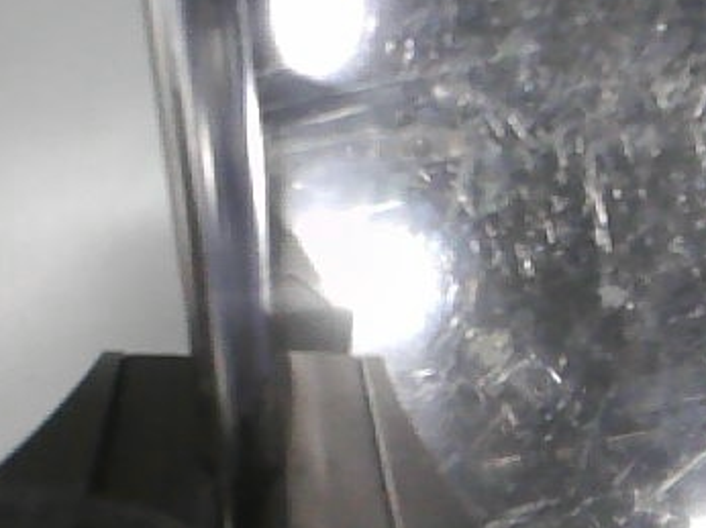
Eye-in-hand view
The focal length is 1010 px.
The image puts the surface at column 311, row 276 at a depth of 17.6 cm.
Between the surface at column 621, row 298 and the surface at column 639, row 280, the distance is 0.5 cm.
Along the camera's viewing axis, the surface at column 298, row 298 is 15.6 cm out.
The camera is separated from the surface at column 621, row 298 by 19.0 cm.
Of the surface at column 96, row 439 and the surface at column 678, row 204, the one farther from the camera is the surface at column 678, row 204.
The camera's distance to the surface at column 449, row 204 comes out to 18.1 cm.
